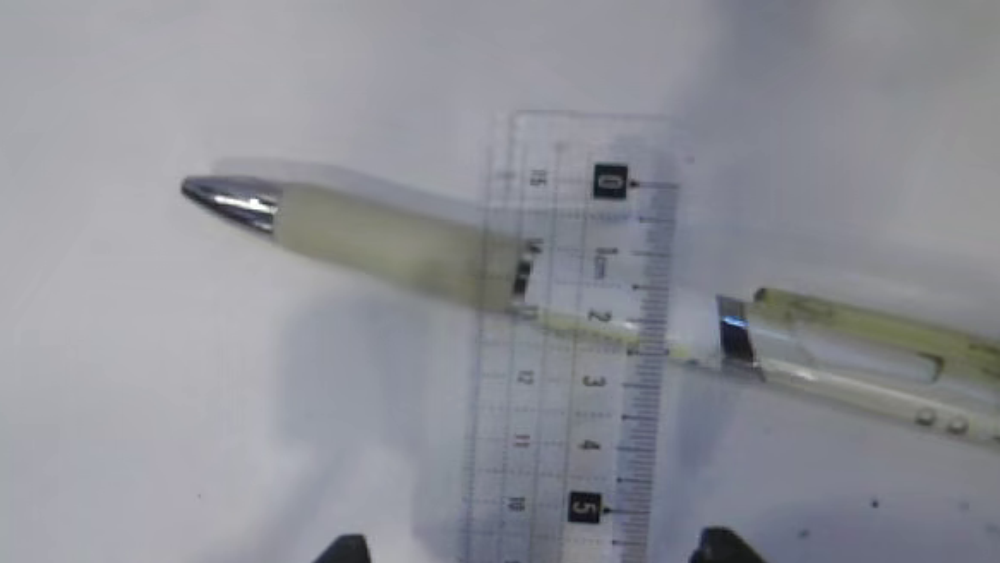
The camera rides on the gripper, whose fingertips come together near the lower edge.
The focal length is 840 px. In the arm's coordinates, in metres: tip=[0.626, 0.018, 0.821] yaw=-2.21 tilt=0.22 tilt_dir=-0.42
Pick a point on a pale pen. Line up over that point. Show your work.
Pale pen: at (378, 232)
Where the gripper would land: (529, 499)
Error right in the image ≈ -0.024 m
Error up in the image ≈ 0.044 m
Image right, in the arm's axes = (cos(yaw), sin(yaw)) = (cos(-2.21), sin(-2.21)) = (-0.597, -0.803)
Image up, in the arm's axes = (-sin(yaw), cos(yaw)) = (0.803, -0.597)
Move = error right × image right + error up × image up = -0.024 × (-0.597, -0.803) + 0.044 × (0.803, -0.597) = (0.050, -0.007) m
New position = tip + move = (0.626, 0.018) + (0.050, -0.007) = (0.676, 0.011) m
Length of the move = √(0.050² + (-0.007)²) = 0.050 m
Already lined up (within 0.02 m)? 0.050 ≥ 0.02, so no
